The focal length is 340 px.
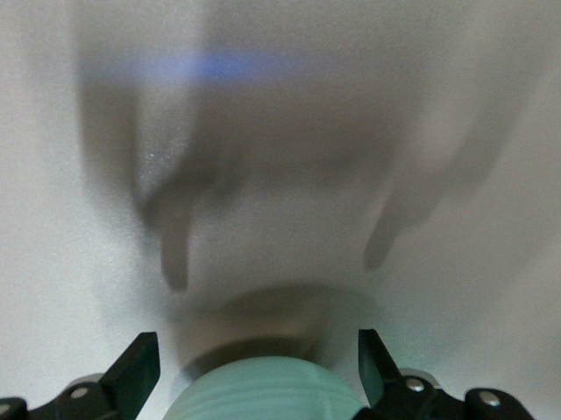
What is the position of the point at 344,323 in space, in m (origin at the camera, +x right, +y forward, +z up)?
(0.035, 0.191, -0.063)

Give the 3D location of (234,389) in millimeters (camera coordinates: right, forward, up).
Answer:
(-22, 155, -82)

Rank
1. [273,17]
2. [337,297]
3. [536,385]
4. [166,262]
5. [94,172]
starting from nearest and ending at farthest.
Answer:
[273,17], [94,172], [166,262], [337,297], [536,385]

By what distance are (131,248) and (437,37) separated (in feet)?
0.464

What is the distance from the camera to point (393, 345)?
20.8cm

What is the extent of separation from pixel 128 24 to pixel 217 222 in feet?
0.251

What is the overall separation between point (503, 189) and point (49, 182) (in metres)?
0.184

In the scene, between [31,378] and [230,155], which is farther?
[31,378]

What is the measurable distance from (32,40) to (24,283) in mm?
109

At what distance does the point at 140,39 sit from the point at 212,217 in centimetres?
6.9

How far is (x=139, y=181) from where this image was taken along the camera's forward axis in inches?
5.04

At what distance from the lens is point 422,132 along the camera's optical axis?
127 millimetres

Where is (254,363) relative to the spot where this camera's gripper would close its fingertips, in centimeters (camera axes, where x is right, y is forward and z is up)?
(-0.3, 0.7, -1.7)

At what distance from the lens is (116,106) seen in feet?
0.364

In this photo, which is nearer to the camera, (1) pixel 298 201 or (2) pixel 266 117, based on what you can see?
(2) pixel 266 117

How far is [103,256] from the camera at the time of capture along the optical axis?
0.486 ft

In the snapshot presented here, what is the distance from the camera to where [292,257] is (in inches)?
6.23

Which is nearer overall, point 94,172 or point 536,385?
point 94,172

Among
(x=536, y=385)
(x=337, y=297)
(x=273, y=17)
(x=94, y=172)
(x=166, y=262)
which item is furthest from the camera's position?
(x=536, y=385)

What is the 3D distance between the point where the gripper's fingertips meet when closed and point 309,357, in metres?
0.060

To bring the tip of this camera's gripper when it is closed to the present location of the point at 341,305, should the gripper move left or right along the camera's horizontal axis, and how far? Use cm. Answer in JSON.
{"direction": "right", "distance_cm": 4.2}

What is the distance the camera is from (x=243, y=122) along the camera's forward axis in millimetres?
119

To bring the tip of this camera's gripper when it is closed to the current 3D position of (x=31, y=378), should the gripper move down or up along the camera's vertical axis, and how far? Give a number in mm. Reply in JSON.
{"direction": "down", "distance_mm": 37}

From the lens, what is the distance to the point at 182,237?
14.6 cm

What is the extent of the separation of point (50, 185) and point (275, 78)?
3.63 inches

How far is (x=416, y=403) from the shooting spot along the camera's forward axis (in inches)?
3.73

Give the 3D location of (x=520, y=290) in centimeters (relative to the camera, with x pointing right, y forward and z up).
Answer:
(13.3, 18.8, -4.4)
